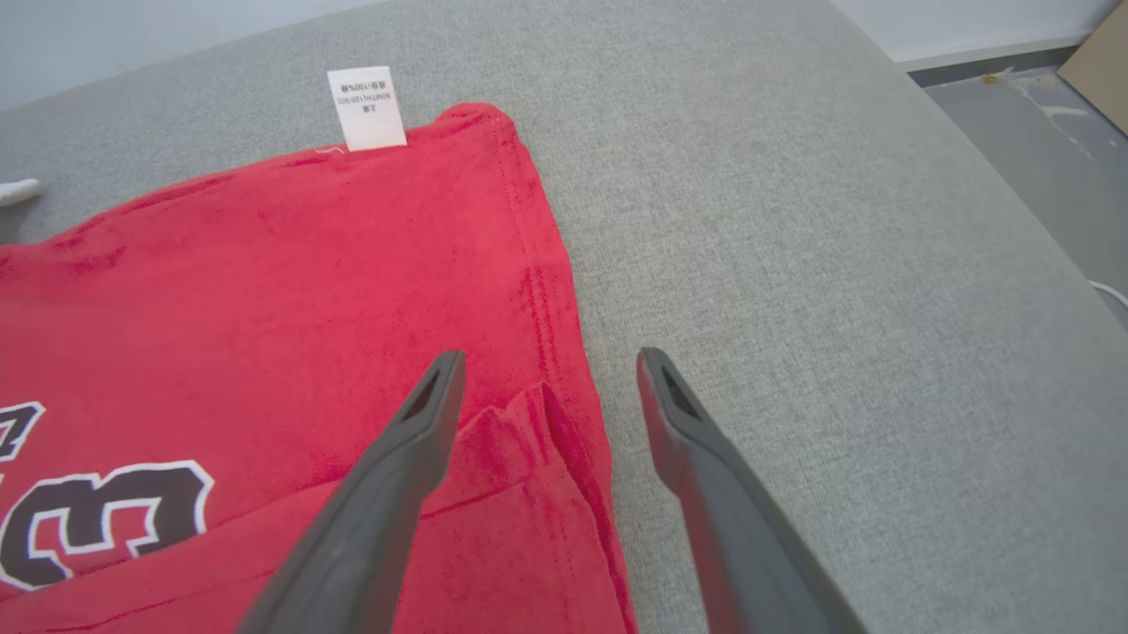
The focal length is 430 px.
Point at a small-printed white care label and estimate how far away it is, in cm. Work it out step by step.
Pixel: (362, 89)
Endpoints: (357, 69), (377, 147)
Size in pixels = sqrt((377 - 357)**2 + (147 - 69)**2) = 81 px
Real size ~ 3.5 cm
Distance = focal length * real size / size in pixels = 430 * 3.5 / 81 = 18.6 cm
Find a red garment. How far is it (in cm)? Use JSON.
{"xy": [229, 322], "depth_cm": 18.3}
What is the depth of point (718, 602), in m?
0.07
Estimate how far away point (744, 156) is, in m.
0.21
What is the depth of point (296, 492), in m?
0.15
